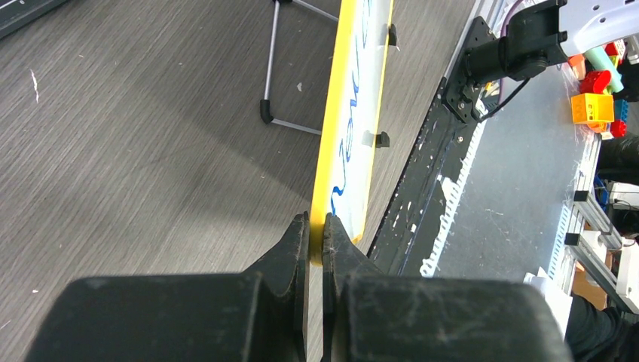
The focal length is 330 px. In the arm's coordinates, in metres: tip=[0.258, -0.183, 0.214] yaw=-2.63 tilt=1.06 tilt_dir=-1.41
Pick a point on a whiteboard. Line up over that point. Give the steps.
Whiteboard: pixel (338, 156)
Spot straight below the gripper: (211, 216)
Gap right in the picture ≈ 0.007 m
Gap up in the picture ≈ 0.029 m
Picture right, in the arm's axes = (cos(yaw), sin(yaw)) = (cos(-2.63), sin(-2.63)) = (-0.872, -0.490)
Picture up, in the arm's axes = (-sin(yaw), cos(yaw)) = (0.490, -0.872)
Move = gap right × picture right + gap up × picture up = 0.007 × (-0.872, -0.490) + 0.029 × (0.490, -0.872) = (0.008, -0.029) m
Goal = tip + move = (0.258, -0.183) + (0.008, -0.029) = (0.266, -0.212) m
Distance to move = √(0.008² + (-0.029)²) = 0.030 m
Lined up already (within 0.02 m)? 0.030 ≥ 0.02, so no
